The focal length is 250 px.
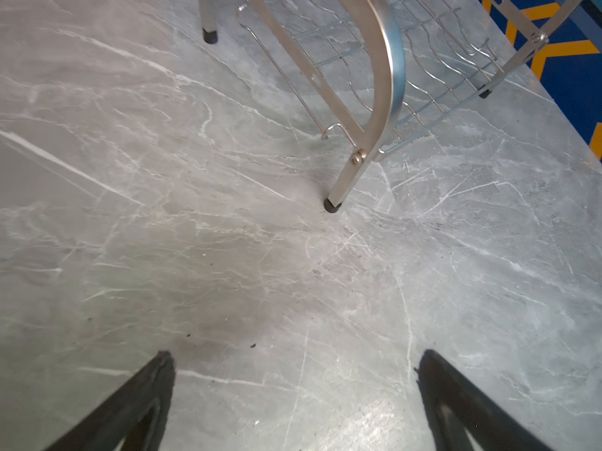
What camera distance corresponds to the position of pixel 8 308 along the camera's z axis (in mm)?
170

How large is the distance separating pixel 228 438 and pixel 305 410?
0.183 feet

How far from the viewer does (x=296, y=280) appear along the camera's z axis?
0.222 metres

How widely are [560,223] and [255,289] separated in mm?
387

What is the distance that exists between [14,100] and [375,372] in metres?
0.377

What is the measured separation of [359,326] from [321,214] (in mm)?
100

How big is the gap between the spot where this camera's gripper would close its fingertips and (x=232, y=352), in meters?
0.118

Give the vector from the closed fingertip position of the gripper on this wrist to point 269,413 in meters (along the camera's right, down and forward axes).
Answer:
(-0.023, 0.080, 0.090)

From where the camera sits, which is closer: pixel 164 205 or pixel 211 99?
pixel 164 205

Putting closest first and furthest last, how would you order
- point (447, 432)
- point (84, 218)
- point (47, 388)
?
point (447, 432)
point (47, 388)
point (84, 218)

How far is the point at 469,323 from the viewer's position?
24.7 cm

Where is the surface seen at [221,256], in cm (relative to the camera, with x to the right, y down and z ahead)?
(-6.7, 2.5, 21.3)

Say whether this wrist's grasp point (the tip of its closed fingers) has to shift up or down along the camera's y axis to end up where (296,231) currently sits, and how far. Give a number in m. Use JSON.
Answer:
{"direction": "up", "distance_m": 0.044}

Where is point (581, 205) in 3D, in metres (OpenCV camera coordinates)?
(0.379, -0.026, 0.344)

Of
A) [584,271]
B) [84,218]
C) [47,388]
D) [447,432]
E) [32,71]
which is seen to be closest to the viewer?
[447,432]

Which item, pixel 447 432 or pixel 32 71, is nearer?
pixel 447 432

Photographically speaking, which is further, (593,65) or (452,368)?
(593,65)

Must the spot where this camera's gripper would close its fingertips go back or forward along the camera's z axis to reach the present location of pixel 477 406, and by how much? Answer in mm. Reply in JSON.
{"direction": "back", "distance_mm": 26}

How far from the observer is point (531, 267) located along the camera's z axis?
0.945 feet

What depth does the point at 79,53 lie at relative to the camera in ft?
0.796

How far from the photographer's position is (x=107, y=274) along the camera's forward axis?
0.624 ft

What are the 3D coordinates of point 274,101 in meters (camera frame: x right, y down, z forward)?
(-0.029, -0.129, 0.279)

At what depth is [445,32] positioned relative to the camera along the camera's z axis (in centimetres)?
39.8

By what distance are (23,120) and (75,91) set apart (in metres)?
0.046

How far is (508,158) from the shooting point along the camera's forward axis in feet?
1.115

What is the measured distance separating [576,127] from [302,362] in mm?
601

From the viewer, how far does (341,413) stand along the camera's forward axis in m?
0.197
